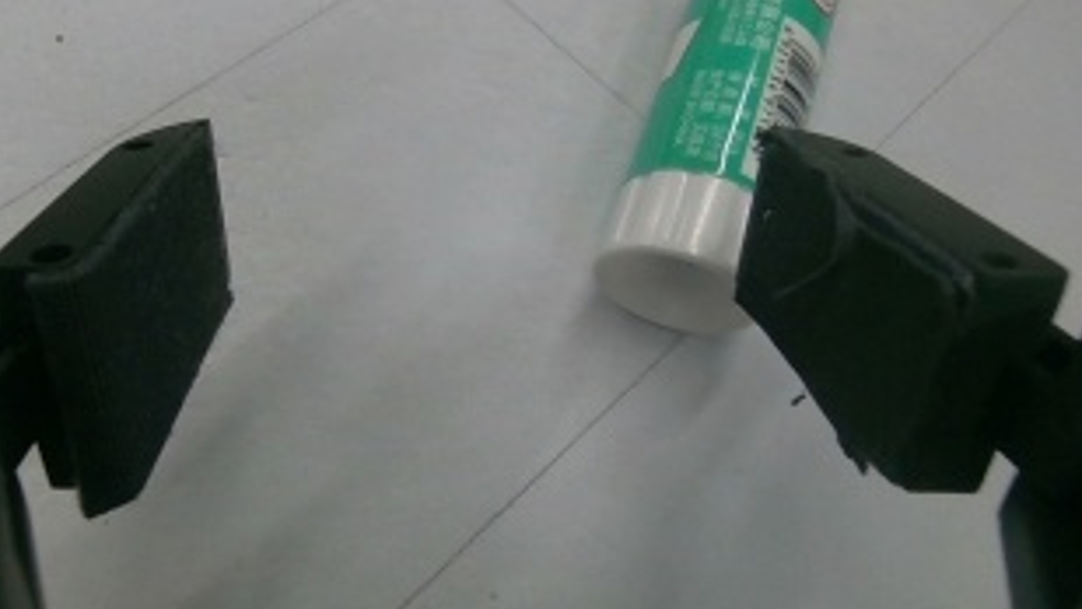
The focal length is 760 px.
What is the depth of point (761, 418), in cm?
11.8
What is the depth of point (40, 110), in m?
0.138
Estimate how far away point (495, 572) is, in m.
0.107
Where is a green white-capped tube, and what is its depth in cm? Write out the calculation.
Pixel: (737, 92)
Edge pixels: (670, 60), (811, 102)
Apparent span = √((811 − 670)² + (102 − 60)²) = 147 px
True span ≈ 2.2 cm
Depth = focal length × true span / apparent span = 760 × 2.2 / 147 = 11.4 cm
